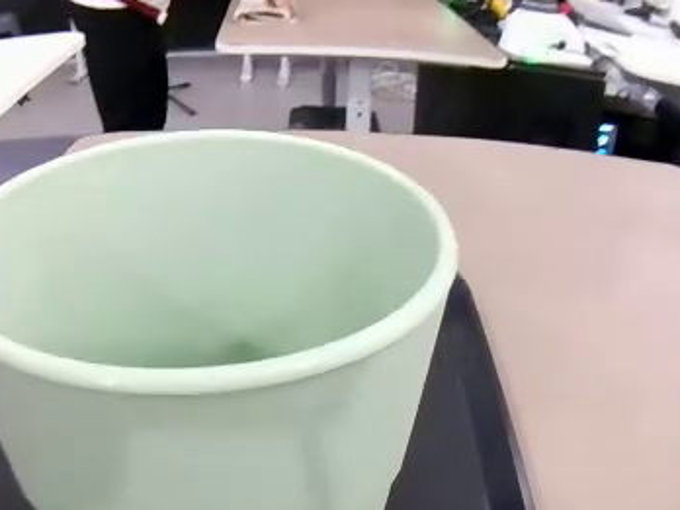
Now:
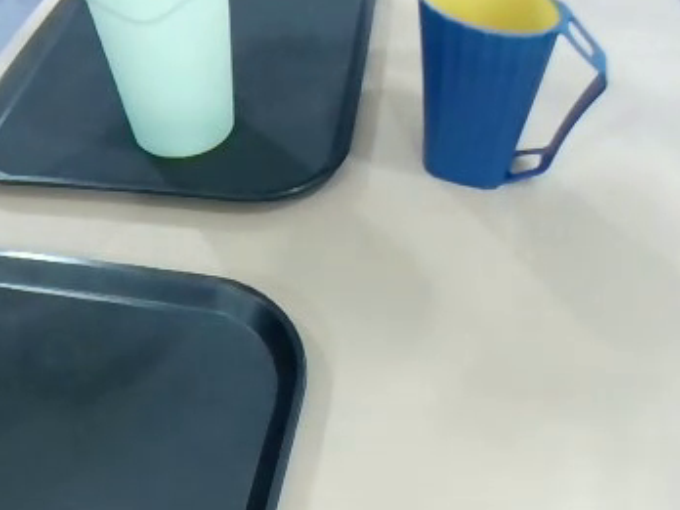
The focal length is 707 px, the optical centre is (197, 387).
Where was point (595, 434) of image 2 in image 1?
out of view
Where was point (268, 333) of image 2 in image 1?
out of view
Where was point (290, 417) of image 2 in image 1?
out of view
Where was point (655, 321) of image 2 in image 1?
out of view
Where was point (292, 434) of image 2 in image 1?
out of view
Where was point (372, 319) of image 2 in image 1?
out of view
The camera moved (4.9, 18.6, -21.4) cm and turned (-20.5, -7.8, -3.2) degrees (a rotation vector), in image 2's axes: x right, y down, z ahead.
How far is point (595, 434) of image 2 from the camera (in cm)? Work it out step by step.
Match in image 1: out of view, so can't triangulate
Depth by eye: about 30.6 cm
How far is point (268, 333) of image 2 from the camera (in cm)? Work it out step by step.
Match in image 1: out of view, so can't triangulate
Depth by eye: about 35.0 cm
